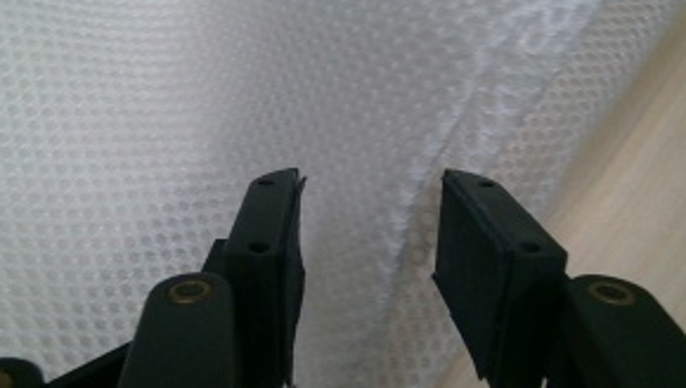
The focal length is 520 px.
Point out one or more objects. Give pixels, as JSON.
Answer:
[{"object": "mesh cloth", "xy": [128, 107]}]

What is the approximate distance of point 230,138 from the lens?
13.6 cm

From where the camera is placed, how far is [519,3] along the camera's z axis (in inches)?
4.04

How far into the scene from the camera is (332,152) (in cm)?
11.5

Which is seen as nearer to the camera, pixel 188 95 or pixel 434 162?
pixel 434 162

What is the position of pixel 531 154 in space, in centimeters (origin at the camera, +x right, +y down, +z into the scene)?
(4.5, -0.9, 12.4)

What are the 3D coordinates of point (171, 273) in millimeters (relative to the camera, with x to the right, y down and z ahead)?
(-44, 20, 130)

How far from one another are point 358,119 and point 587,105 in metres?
0.060

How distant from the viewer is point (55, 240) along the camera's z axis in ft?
0.466

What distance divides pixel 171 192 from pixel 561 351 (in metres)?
0.103

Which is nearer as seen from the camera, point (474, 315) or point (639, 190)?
point (474, 315)

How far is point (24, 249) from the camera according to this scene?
13.8cm

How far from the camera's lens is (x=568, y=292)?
0.070 m

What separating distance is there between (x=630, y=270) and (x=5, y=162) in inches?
7.15

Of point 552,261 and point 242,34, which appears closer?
point 552,261

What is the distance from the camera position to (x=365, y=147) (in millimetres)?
110

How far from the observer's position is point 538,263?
0.072 m

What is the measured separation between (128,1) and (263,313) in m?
0.131
